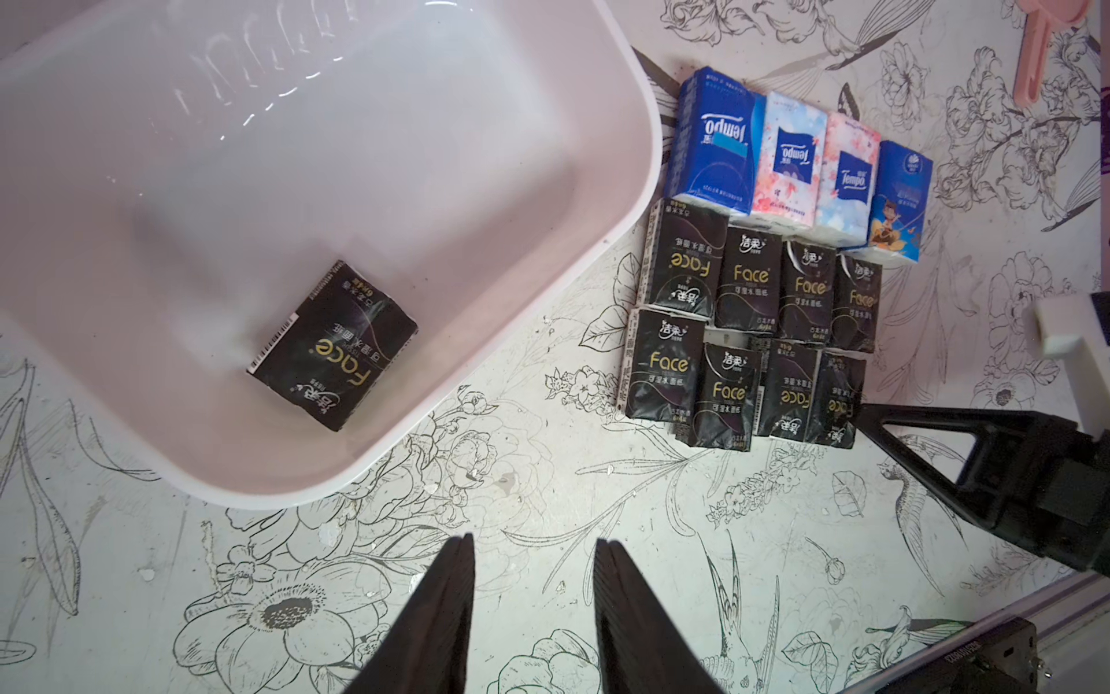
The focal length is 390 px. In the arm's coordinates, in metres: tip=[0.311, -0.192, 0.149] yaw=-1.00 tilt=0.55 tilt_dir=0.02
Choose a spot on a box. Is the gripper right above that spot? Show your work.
Box: pixel (714, 152)
Where the gripper would land: (465, 433)
Offset right in the image ≈ 0.142 m
Offset up in the image ≈ 0.153 m
Image right, in the arm's axes = (cos(yaw), sin(yaw)) = (cos(-1.00), sin(-1.00)) = (0.540, -0.841)
Image up, in the arm's axes = (-sin(yaw), cos(yaw)) = (0.841, 0.540)
Move = offset right × image right + offset up × image up = 0.142 × (0.540, -0.841) + 0.153 × (0.841, 0.540) = (0.205, -0.037) m
New position = tip + move = (0.311, -0.192) + (0.205, -0.037) = (0.516, -0.229) m
Length of the move = √(0.205² + (-0.037)²) = 0.208 m
Lined up (within 0.02 m)? 0.208 ≥ 0.02, so no
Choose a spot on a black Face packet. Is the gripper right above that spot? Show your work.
Black Face packet: pixel (684, 247)
Where the gripper would land: (465, 433)
Offset right in the image ≈ 0.128 m
Offset up in the image ≈ 0.102 m
Image right, in the arm's axes = (cos(yaw), sin(yaw)) = (cos(-1.00), sin(-1.00)) = (0.540, -0.841)
Image up, in the arm's axes = (-sin(yaw), cos(yaw)) = (0.841, 0.540)
Move = offset right × image right + offset up × image up = 0.128 × (0.540, -0.841) + 0.102 × (0.841, 0.540) = (0.155, -0.053) m
New position = tip + move = (0.311, -0.192) + (0.155, -0.053) = (0.466, -0.245) m
Length of the move = √(0.155² + (-0.053)²) = 0.164 m
Lined up (within 0.02 m)? 0.164 ≥ 0.02, so no
